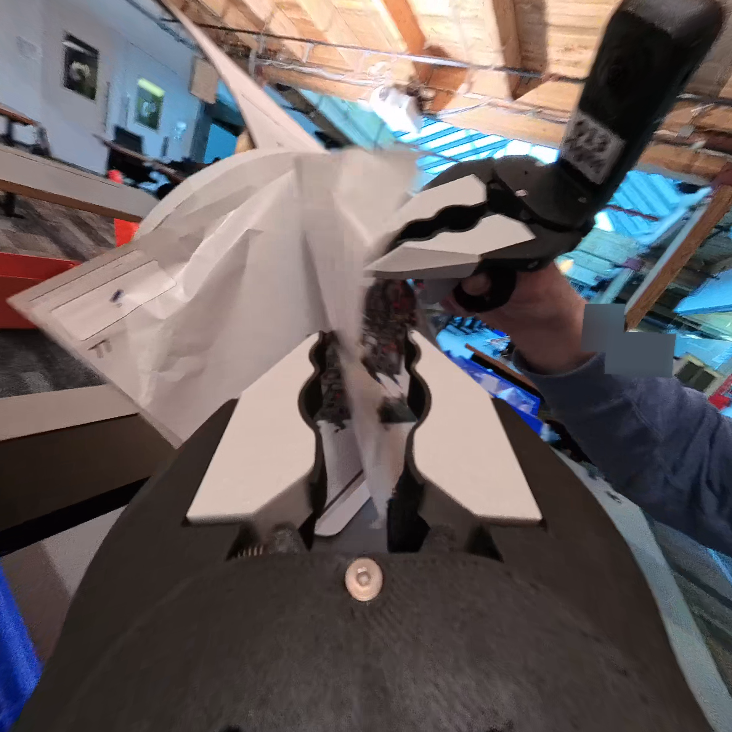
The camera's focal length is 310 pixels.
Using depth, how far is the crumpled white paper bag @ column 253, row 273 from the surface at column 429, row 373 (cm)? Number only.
12.5

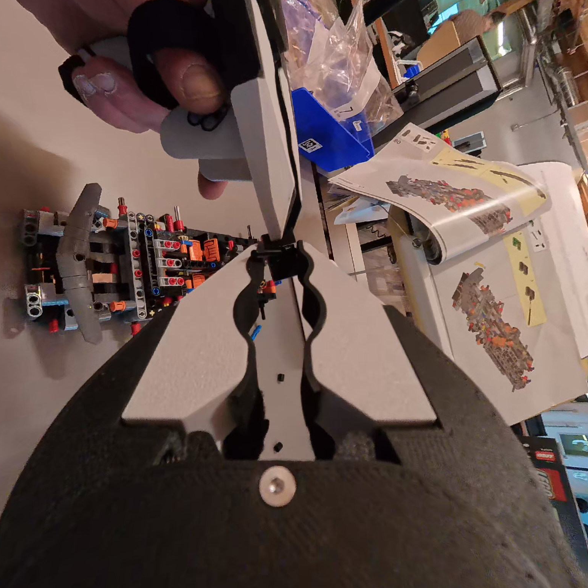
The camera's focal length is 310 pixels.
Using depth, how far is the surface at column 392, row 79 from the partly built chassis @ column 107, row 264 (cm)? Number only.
206.2

